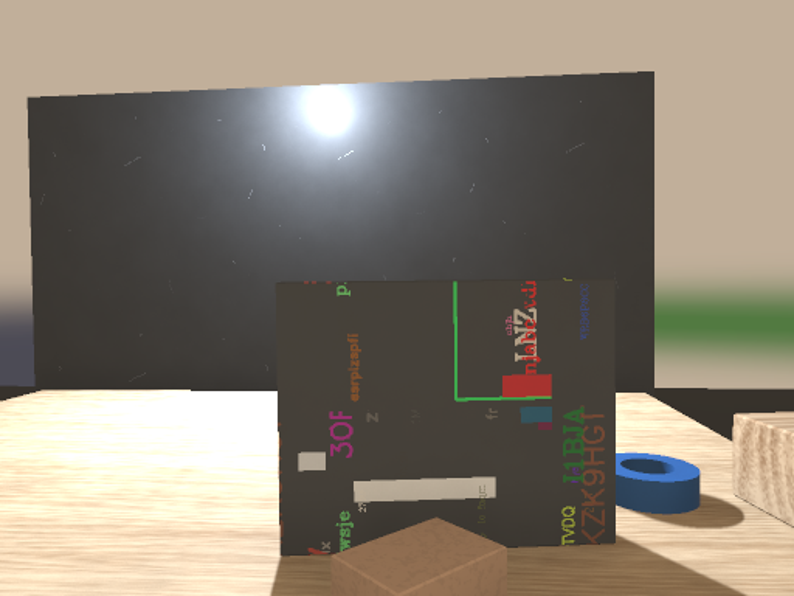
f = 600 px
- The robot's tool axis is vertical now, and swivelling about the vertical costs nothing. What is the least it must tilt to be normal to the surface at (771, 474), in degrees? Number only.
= 90
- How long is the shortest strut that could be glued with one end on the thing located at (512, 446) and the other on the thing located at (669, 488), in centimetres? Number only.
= 3.4
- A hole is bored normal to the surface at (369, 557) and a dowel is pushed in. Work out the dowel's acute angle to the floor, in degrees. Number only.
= 90
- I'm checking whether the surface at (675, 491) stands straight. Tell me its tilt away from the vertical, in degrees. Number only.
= 0
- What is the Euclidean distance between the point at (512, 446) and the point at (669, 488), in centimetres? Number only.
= 11.4
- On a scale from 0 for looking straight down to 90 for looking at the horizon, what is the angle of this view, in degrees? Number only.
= 89
